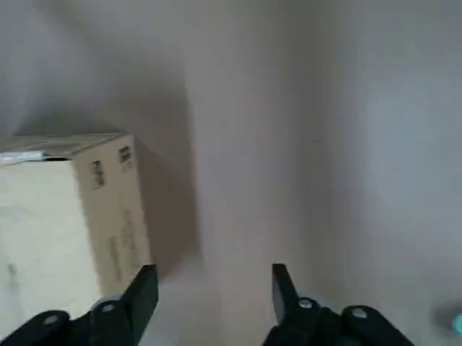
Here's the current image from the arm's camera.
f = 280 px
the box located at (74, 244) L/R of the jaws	left
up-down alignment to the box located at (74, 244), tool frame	down by 0.068 m
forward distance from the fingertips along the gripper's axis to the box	0.219 m
